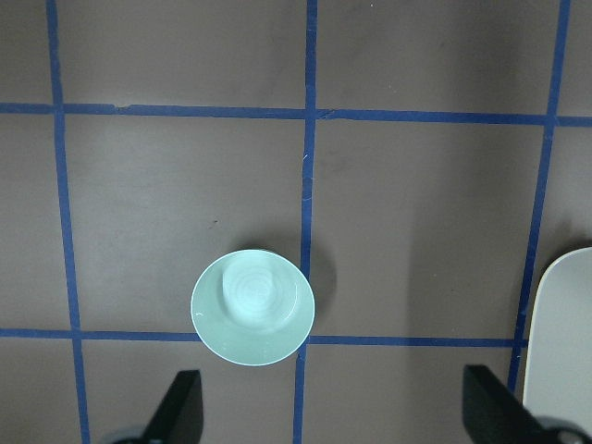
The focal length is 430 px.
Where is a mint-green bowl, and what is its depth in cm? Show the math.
Position in the image: (252, 300)
Opposite edges: (191, 308), (314, 308)
Size in the image = 314 - 191 = 123 px
Physical size ≈ 11.9 cm
Distance = focal length · physical size / size in the image = 430 · 11.9 / 123 = 41.6 cm
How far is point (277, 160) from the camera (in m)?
0.42
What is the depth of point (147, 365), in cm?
46.6
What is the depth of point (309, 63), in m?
0.40
